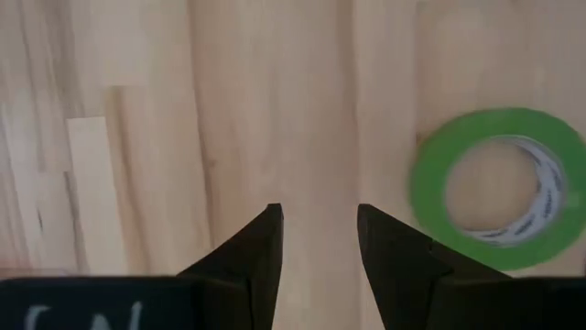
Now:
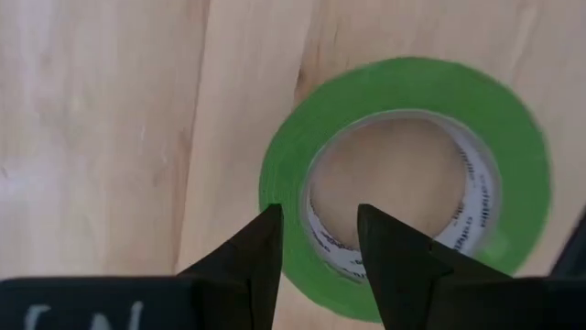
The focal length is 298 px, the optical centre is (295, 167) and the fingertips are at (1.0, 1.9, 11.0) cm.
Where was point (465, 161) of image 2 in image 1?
[534, 158]
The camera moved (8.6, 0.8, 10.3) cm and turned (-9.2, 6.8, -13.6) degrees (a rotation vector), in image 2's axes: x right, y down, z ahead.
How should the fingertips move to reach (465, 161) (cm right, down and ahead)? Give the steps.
Match in image 1: (534, 158)
Lens distortion: too large to triangulate
Depth ≈ 13.4 cm
Right of the camera = (x - centre x) · depth / focal length = (465 - 295) · 13.4 / 298 = 7.6 cm
Down from the camera = (y - centre y) · depth / focal length = (161 - 167) · 13.4 / 298 = -0.3 cm
From the fingertips = (right, down, depth) - fingertips = (7.6, -0.3, 13.4) - (1.0, 1.9, 11.0) = (6.6, -2.2, 2.4) cm
Between the fingers? no
